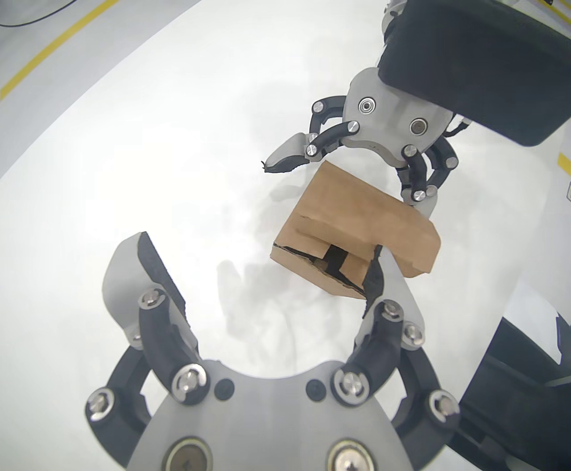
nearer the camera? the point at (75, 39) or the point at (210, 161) the point at (210, 161)
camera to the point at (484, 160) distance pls 10.5 inches
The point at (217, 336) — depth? 8.4 inches
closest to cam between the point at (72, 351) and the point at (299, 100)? the point at (72, 351)
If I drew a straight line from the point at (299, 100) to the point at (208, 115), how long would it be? 4.6 inches
